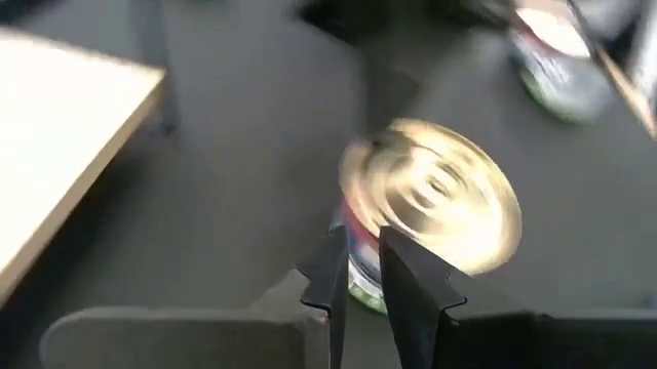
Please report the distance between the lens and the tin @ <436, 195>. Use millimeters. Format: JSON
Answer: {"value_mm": 162}
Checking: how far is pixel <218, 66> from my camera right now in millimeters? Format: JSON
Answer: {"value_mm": 339}
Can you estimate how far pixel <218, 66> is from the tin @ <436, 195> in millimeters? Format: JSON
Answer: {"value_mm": 275}
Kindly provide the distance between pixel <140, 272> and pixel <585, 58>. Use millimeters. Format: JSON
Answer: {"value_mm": 495}
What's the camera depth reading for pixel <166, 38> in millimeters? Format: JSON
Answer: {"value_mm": 359}
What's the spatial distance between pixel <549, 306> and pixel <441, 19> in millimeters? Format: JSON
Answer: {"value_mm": 191}
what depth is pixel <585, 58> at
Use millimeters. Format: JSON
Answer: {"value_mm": 385}
